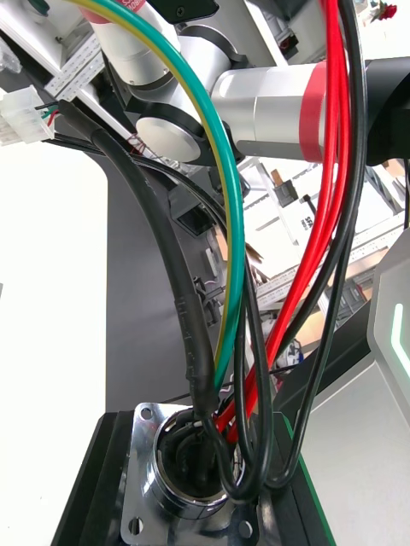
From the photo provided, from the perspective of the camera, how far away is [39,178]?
2.218 feet

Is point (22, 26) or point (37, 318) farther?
point (22, 26)

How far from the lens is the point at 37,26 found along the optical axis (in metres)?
1.918

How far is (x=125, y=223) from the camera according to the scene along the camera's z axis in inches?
85.96

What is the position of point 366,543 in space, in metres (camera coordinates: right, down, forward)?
(0.088, 0.146, 0.177)

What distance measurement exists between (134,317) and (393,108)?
1.722 meters

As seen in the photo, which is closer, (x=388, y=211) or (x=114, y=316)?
(x=114, y=316)

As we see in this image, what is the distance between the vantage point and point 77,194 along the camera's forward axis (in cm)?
75.9

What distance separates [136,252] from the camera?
7.016 ft

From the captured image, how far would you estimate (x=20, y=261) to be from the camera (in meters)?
0.547

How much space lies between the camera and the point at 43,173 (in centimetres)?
69.5

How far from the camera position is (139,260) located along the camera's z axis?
213.3 cm

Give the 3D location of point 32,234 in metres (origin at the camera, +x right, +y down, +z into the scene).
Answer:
(-0.303, -0.067, 0.594)

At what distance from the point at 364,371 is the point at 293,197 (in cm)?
337.4

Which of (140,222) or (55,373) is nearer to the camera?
(55,373)

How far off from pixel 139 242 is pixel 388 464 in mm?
2136

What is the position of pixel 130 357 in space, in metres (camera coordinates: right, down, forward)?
(-0.367, 0.442, 1.712)

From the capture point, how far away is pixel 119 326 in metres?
1.735

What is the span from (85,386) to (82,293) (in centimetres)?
17.6

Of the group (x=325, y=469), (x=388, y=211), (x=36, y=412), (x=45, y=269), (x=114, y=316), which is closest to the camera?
(x=325, y=469)

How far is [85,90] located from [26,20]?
1.429 ft

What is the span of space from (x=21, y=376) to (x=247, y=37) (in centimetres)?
288.3

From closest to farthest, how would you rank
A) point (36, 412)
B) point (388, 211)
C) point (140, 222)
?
point (36, 412)
point (140, 222)
point (388, 211)
